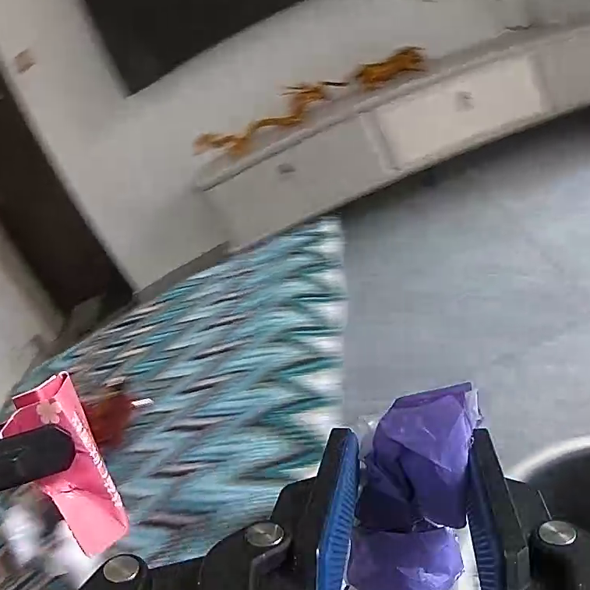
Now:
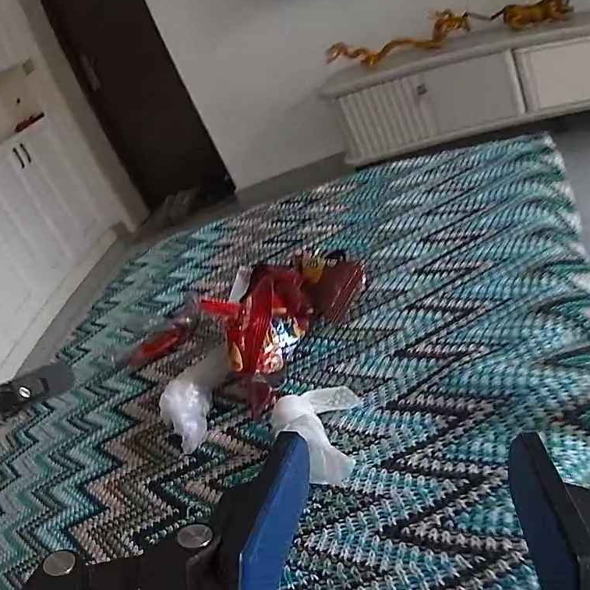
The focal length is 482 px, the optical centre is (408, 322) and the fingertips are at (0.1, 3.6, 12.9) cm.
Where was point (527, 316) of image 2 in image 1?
[241, 430]
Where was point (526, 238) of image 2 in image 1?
[268, 345]
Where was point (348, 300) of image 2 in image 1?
[125, 427]
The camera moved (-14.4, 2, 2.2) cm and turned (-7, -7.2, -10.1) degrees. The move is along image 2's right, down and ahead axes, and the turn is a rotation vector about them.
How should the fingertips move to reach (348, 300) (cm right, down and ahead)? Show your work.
In image 1: (125, 427)
Lens distortion: too large to triangulate
Estimated depth ≈ 33.4 cm
Right of the camera = (x - centre x) * depth / focal length = (348 - 408) * 33.4 / 482 = -4.2 cm
Down from the camera = (y - centre y) * depth / focal length = (300 - 322) * 33.4 / 482 = -1.5 cm
Offset = (right, down, depth) - fingertips = (-4.2, -1.5, 33.4) - (0.1, 3.6, 12.9) = (-4.3, -5.1, 20.5) cm
Between the fingers? no
